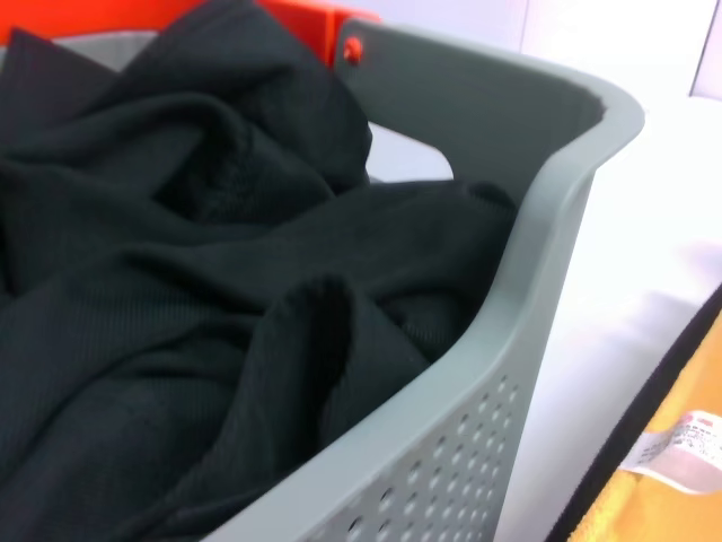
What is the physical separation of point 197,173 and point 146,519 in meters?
0.134

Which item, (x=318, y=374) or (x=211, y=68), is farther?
(x=211, y=68)

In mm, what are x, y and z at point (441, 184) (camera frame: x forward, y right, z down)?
(213, 27, -28)

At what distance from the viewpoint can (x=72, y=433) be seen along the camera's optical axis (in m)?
0.145

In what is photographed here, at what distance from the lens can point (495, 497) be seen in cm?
21.5

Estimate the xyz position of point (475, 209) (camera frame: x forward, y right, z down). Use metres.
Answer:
(0.191, 0.034, -0.018)

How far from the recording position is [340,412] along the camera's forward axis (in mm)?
126

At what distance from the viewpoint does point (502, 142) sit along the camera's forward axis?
0.225 m

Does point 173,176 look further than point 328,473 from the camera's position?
Yes

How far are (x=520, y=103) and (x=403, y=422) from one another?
0.127 metres

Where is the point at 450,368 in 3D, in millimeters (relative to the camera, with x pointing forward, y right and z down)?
(139, 20, 19)

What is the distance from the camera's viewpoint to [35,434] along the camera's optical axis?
0.472 ft

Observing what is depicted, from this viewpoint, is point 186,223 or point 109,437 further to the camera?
point 186,223

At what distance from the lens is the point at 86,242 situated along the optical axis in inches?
7.47

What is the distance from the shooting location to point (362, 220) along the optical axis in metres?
0.218

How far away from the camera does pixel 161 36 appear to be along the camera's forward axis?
21.9 cm

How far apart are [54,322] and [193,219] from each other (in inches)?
2.48

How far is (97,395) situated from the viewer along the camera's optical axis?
156 mm

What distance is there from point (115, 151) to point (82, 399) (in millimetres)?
85

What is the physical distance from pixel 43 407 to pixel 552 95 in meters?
0.160

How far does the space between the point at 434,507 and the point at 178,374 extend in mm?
71
